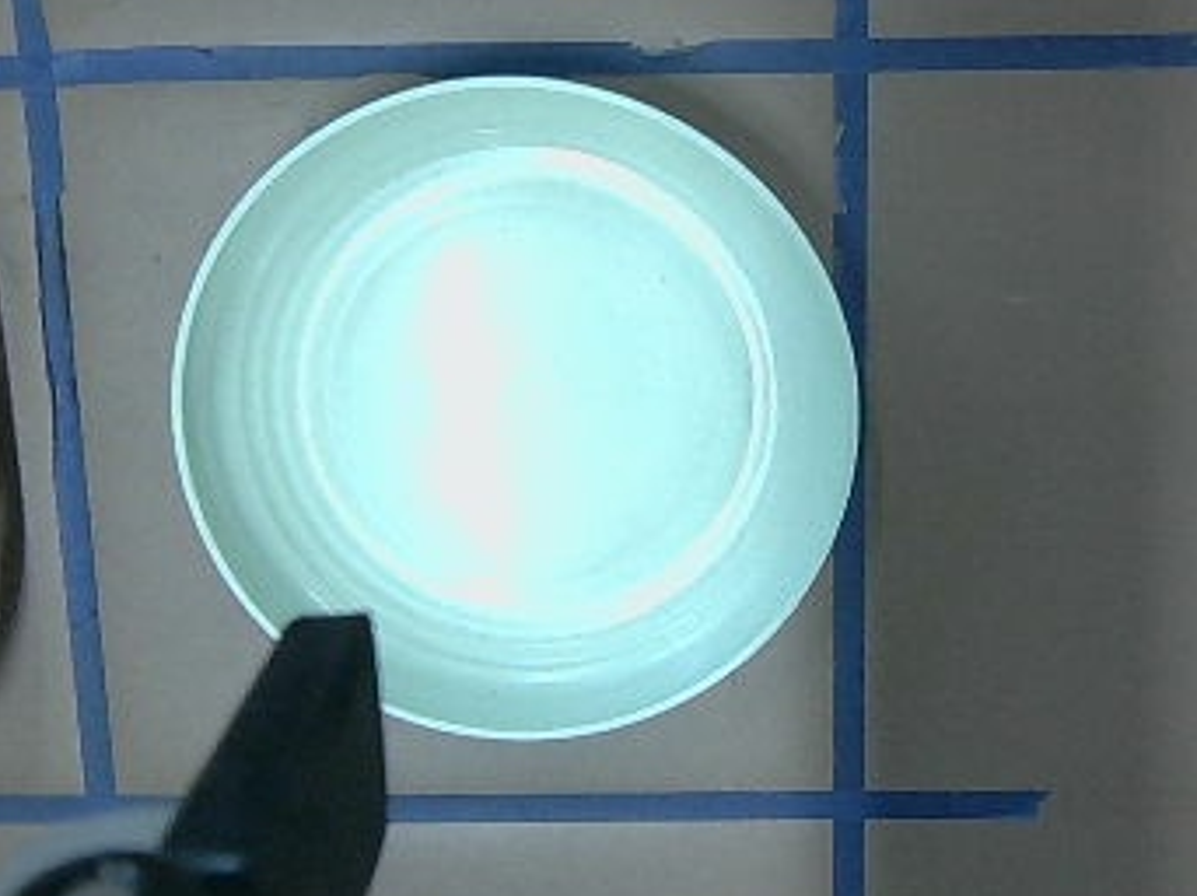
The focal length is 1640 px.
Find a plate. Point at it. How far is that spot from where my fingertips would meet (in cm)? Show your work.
Where the fingertips would meet: at (866, 660), depth ≈ 15.9 cm
Plate: at (516, 393), depth ≈ 49.0 cm
Ahead = object depth − fingertip depth = 49.0 − 15.9 = 33.1 cm
Right of the fingertips ≈ -8.1 cm
Down from the fingertips ≈ 0.1 cm
Straight-line distance = √(ahead² + right² + down²) = √(33.1² + (-8.1)² + 0.1²) = 34.1 cm
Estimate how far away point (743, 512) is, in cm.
49.3
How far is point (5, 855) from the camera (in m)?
0.530
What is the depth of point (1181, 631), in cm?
51.1
